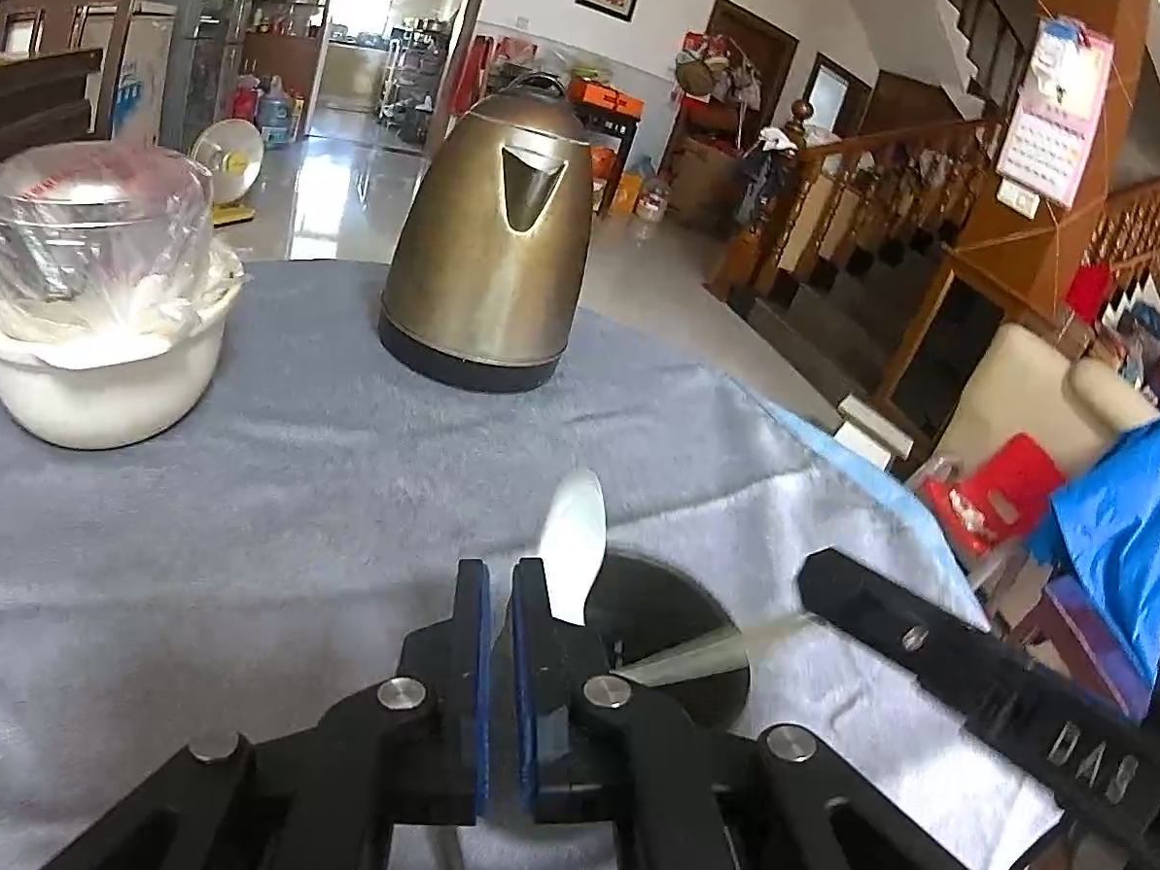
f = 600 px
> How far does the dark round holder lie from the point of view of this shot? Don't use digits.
Nineteen centimetres.
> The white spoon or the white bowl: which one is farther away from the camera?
The white bowl.
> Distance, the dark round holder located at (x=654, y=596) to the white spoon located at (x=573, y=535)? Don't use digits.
Four centimetres.
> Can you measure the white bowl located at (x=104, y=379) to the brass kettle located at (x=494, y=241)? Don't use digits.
Twenty-six centimetres.
